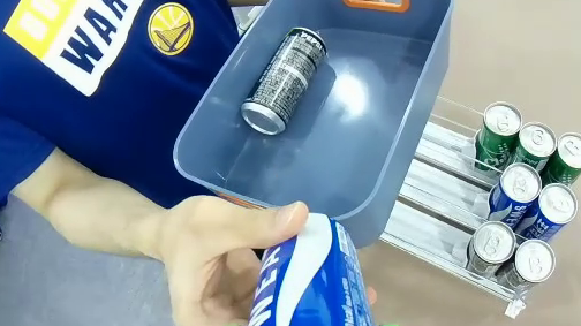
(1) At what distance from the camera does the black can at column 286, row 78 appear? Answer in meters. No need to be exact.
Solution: About 0.45 meters.
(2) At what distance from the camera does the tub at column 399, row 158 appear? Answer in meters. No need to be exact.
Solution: About 0.35 meters.
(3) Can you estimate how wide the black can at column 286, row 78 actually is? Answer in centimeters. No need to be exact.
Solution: Something like 5 centimeters.
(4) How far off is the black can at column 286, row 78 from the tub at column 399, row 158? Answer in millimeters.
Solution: About 178 millimeters apart.
